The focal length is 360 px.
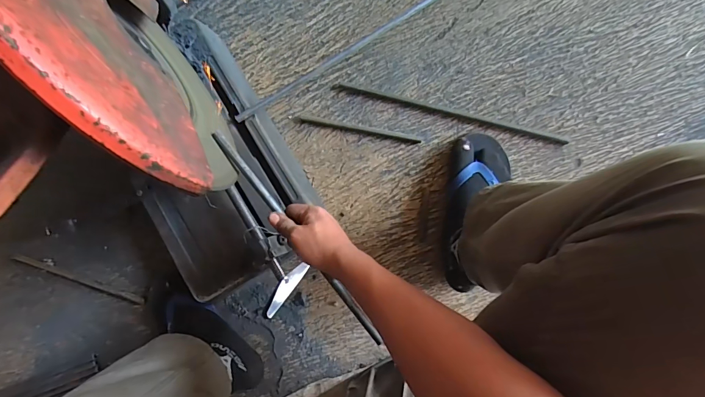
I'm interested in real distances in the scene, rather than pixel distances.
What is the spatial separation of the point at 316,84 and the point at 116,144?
45.2cm

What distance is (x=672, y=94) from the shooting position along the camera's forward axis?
0.591 m

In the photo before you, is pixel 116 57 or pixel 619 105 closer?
pixel 116 57

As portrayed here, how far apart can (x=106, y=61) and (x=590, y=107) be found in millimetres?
677

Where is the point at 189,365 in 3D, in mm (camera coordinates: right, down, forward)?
(-224, 229, 490)

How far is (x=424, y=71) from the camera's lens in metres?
0.638

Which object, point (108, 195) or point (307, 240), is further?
point (108, 195)

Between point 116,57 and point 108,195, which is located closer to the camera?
point 116,57

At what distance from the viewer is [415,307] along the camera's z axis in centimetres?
29.0

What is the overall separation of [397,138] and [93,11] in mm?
455

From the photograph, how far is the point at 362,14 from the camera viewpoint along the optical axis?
2.161 ft

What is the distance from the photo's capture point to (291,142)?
0.664 metres

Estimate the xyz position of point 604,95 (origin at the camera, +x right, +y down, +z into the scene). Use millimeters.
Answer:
(423, -173, 601)

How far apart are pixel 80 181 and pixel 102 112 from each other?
0.531 metres

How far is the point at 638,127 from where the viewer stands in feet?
1.936

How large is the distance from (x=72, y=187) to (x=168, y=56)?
1.244ft

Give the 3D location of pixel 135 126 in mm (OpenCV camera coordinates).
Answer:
(-163, -54, 268)

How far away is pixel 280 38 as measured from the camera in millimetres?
674

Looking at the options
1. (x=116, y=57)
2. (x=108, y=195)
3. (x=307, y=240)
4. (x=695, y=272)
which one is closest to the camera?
(x=695, y=272)

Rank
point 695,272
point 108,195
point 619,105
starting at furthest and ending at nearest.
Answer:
point 108,195 > point 619,105 > point 695,272

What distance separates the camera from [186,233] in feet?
2.006

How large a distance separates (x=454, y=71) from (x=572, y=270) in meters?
0.497

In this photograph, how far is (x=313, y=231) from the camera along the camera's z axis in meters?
0.419
